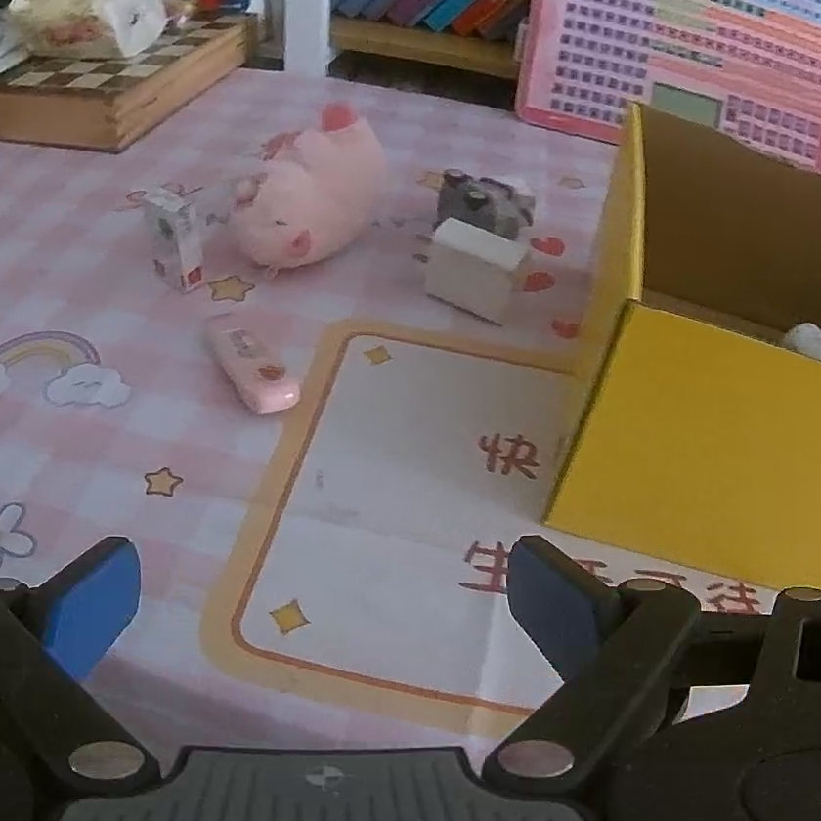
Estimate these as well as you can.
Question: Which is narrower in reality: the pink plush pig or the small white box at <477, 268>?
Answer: the small white box

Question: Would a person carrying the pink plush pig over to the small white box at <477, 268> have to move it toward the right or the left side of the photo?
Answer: right

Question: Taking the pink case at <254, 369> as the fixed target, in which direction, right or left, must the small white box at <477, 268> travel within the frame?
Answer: left

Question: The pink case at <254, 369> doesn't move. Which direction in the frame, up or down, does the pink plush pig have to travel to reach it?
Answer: down

